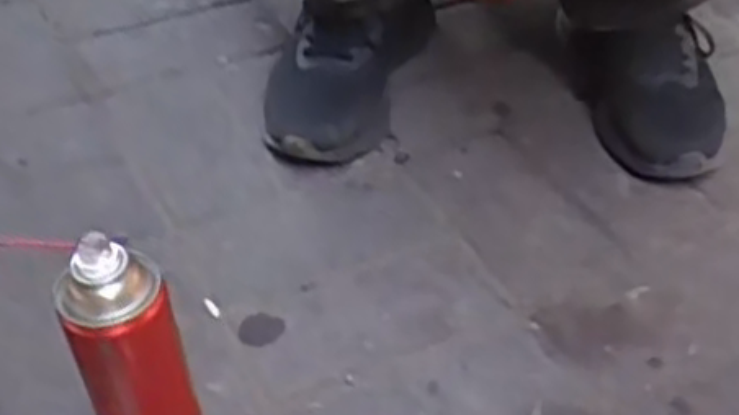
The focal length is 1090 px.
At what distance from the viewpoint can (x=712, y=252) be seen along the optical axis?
817mm

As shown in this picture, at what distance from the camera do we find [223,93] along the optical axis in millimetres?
976

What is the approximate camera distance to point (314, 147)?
85.9cm

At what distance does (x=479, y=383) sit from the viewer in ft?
2.382

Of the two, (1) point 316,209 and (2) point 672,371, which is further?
(1) point 316,209

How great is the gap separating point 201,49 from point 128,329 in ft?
1.600

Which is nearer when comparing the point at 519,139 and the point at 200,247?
the point at 200,247

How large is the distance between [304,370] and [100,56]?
43.2 centimetres

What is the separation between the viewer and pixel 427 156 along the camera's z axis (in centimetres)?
91.1

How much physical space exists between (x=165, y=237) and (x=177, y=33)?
0.290m

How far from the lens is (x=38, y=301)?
0.793 meters

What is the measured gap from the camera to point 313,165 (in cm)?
87.5

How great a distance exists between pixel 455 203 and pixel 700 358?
23.3 cm

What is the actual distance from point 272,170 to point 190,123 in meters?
0.096

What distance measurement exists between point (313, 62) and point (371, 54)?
5.2 cm

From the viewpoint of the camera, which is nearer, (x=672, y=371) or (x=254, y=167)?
(x=672, y=371)

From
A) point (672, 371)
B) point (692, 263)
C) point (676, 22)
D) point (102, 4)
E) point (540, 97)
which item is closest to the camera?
point (672, 371)

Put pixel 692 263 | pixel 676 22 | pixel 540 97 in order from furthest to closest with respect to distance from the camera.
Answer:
1. pixel 540 97
2. pixel 676 22
3. pixel 692 263

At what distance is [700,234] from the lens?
830 millimetres

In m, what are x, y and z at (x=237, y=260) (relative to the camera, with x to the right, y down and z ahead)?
(-0.098, 0.040, 0.820)

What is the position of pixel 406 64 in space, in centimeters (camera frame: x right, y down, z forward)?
(3.3, -12.6, 97.1)

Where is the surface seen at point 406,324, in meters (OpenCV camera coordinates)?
(0.026, 0.082, 0.762)

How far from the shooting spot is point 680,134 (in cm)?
86.1
